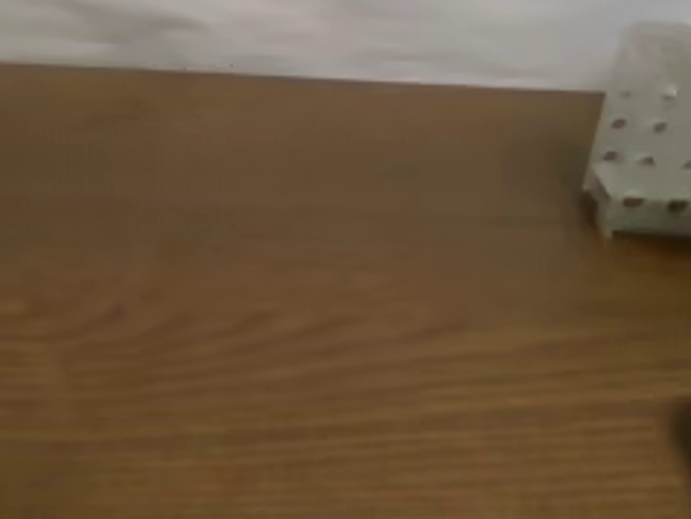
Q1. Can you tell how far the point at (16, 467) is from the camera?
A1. That's 320 millimetres.

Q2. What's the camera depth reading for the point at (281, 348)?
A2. It's about 392 millimetres away.

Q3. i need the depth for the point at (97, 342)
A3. It's roughly 380 millimetres from the lens.

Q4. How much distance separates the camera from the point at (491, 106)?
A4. 613 millimetres, roughly.

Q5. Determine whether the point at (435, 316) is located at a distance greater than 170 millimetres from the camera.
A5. Yep

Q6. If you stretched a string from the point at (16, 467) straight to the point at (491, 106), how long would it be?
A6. Straight line: 396 millimetres.

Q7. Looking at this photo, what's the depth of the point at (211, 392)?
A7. Its depth is about 364 millimetres.

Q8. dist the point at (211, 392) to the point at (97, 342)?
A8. That's roughly 55 millimetres.

